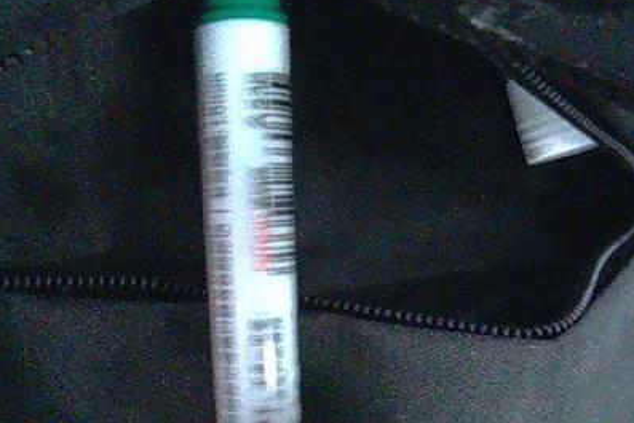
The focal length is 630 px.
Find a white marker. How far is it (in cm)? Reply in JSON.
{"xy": [243, 34], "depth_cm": 7.8}
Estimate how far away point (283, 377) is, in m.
0.086
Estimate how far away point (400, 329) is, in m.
0.111
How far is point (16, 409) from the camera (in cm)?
10.1
